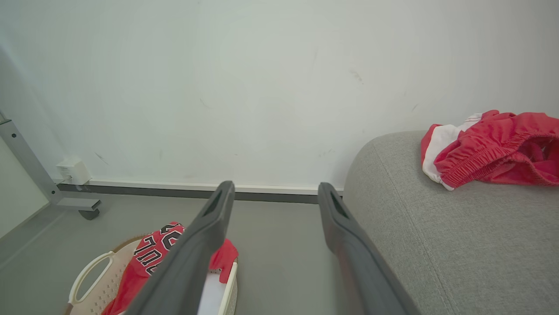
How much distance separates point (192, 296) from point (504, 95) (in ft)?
2.521

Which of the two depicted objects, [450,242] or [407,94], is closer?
[450,242]

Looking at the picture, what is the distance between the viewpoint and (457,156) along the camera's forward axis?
25.1 centimetres

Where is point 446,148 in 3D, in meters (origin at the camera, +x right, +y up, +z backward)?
(0.239, 0.037, -0.293)

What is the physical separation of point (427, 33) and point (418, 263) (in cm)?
50.2

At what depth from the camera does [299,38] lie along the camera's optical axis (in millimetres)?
496

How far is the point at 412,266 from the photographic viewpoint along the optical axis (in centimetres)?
23.6

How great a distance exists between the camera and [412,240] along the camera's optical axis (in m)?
0.253

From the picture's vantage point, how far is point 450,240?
0.226 m

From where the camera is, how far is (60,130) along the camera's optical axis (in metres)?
0.736

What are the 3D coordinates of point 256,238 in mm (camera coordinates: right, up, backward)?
(-71, -200, -665)

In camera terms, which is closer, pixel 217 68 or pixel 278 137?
pixel 217 68

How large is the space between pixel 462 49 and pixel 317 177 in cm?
48.5

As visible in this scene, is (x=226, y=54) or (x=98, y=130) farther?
(x=98, y=130)

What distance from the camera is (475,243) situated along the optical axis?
21.2cm

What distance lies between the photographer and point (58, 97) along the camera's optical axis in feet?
2.173

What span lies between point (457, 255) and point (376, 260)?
0.221 metres
